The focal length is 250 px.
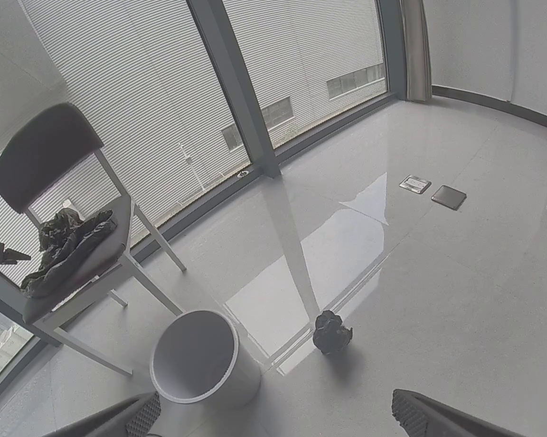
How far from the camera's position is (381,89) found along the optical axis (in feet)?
6.554

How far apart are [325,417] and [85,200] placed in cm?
128.6

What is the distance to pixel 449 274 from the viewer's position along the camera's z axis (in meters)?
0.687

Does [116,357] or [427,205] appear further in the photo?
[427,205]

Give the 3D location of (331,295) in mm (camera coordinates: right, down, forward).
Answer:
(189, 245, 755)

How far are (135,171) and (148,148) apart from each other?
12.4cm

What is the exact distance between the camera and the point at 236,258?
1009mm

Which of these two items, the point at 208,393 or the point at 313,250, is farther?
the point at 313,250

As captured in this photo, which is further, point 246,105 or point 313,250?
point 246,105

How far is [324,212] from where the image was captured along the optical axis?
108.1cm

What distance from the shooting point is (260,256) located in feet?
3.216

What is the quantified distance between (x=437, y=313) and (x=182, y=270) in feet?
3.277

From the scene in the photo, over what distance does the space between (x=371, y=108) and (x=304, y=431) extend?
2.104 m

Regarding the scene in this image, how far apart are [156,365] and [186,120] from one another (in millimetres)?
1114

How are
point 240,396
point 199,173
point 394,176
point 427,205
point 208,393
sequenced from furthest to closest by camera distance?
point 199,173, point 394,176, point 427,205, point 240,396, point 208,393

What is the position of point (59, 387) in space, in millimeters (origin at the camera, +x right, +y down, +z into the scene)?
(-979, 694, 704)

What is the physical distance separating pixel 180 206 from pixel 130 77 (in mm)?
688

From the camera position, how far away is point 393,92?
6.579 ft

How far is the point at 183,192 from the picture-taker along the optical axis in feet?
4.296

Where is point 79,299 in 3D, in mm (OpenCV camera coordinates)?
(-497, 180, 499)

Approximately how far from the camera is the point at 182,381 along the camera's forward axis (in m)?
0.519

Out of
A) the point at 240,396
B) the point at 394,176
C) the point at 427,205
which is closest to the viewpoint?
the point at 240,396

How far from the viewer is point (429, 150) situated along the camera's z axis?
1.276m
